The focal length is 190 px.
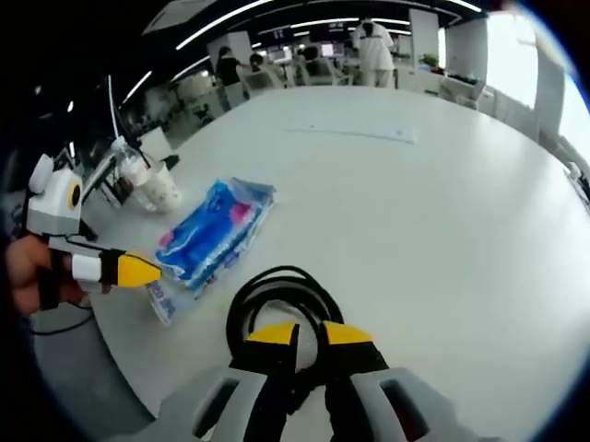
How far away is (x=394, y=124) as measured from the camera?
15.05 inches

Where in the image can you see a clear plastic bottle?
[134, 170]

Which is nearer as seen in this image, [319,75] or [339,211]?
[339,211]

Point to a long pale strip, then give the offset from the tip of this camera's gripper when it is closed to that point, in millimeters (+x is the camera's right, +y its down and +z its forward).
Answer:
[359, 133], offset (106, -255, 235)

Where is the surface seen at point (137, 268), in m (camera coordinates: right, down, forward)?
(-0.154, 0.037, 0.130)

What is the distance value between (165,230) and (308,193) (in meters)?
0.25

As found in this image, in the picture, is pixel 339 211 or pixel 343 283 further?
pixel 339 211

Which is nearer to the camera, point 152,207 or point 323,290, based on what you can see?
point 323,290

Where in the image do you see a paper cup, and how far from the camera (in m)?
(164, 189), 0.271 m

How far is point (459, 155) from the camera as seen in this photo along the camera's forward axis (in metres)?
0.28

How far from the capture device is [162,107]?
2986mm

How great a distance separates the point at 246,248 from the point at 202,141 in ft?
1.66

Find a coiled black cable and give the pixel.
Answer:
(281, 296)

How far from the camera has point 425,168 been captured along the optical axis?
0.868 feet

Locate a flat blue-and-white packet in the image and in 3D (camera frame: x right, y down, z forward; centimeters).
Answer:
[164,299], at (-16.3, 8.3, 17.6)

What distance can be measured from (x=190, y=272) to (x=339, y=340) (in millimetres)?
179

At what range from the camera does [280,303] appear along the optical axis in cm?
17.3

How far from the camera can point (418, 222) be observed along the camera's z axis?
20.3 centimetres

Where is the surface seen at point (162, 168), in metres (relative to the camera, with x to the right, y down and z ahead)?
(-0.239, -0.104, 0.256)

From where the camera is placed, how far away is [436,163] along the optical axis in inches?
10.62

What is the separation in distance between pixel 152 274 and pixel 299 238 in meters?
0.16

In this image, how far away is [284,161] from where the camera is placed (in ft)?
1.08

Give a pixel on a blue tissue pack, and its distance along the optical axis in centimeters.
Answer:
(217, 235), 21.6 centimeters
